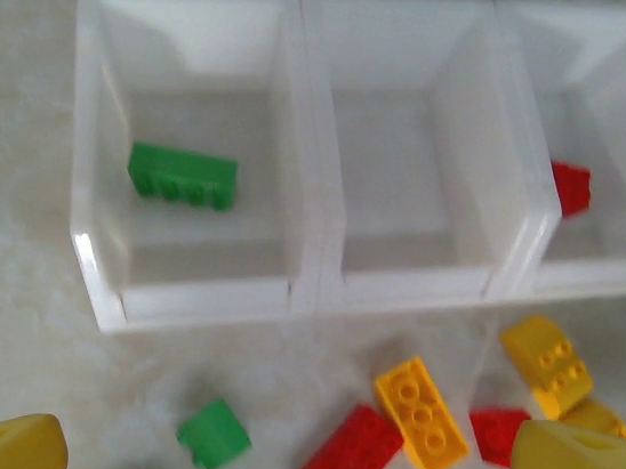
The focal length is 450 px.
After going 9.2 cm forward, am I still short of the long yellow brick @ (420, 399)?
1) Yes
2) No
1)
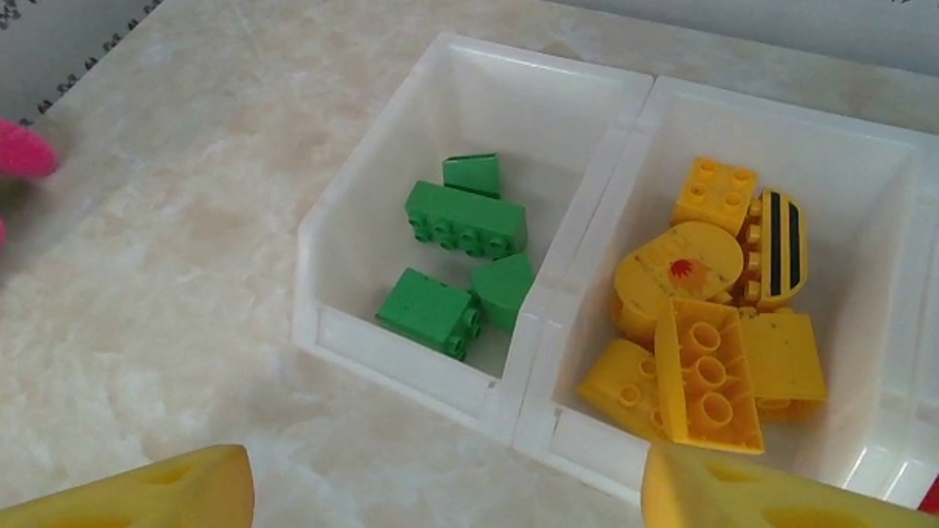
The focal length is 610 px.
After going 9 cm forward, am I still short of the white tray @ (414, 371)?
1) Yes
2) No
1)
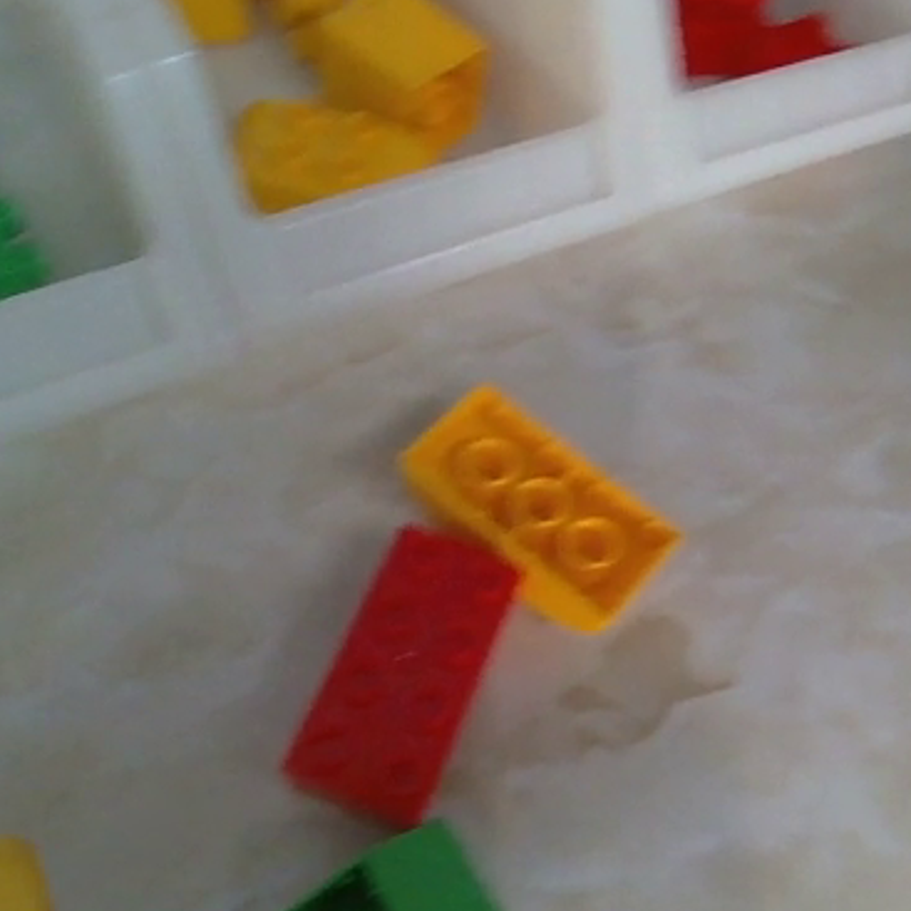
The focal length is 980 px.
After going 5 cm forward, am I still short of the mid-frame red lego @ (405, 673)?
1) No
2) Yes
2)
